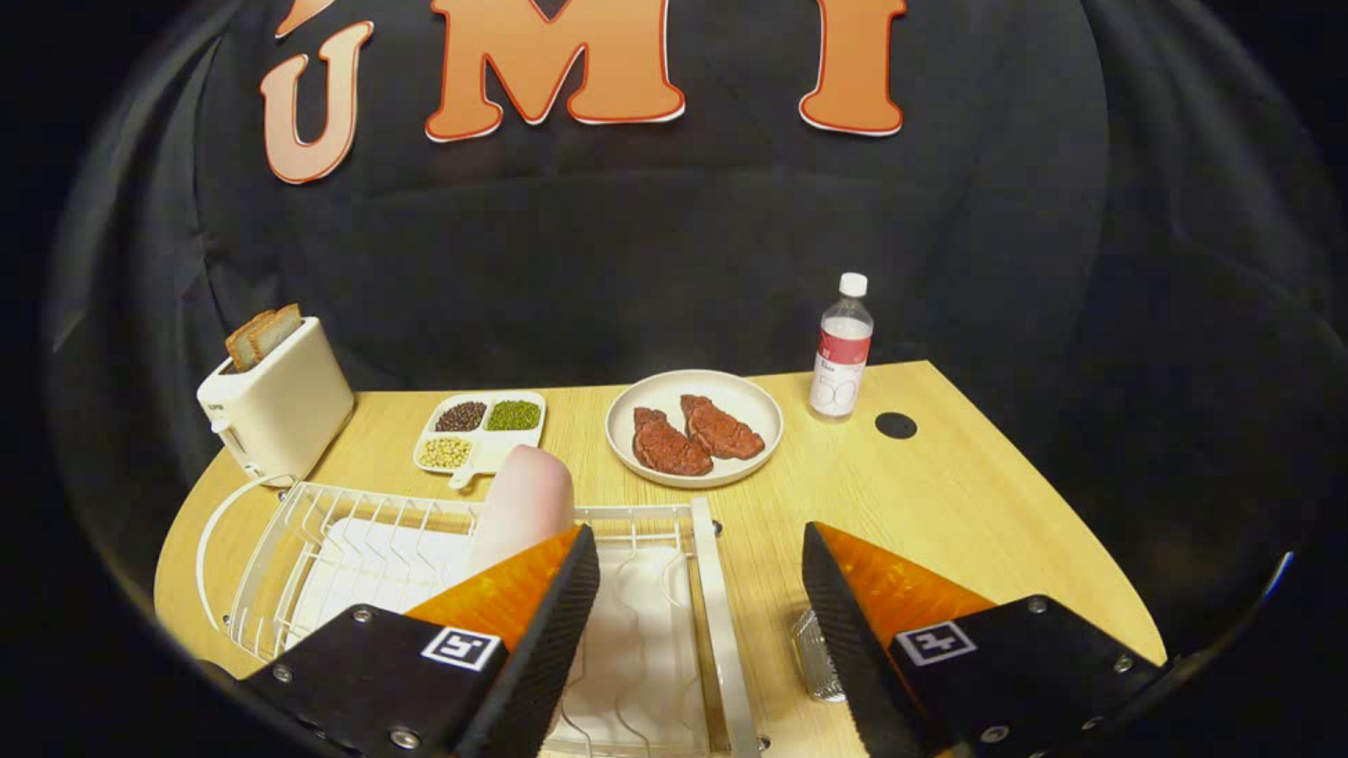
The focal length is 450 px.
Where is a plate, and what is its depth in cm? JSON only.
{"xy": [741, 399], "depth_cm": 53.8}
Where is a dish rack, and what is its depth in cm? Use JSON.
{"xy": [354, 544], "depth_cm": 30.0}
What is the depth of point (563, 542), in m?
0.130
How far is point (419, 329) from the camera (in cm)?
61.3
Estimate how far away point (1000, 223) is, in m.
0.568
